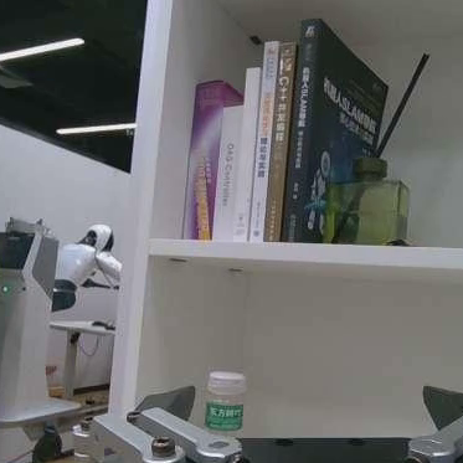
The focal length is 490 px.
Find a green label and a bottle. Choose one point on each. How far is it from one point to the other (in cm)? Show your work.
Green label: pixel (221, 416), depth ≈ 51.3 cm
Bottle: pixel (226, 387), depth ≈ 51.6 cm
Offset in the image plane ≈ 3.0 cm
Depth offset = 51.6 − 51.3 = 0.3 cm
Straight-line distance = √(offset in the image plane² + depth offset²) = √(3.0² + 0.3²) = 3.0 cm
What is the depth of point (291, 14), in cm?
64.9
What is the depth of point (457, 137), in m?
0.647
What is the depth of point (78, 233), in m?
4.101
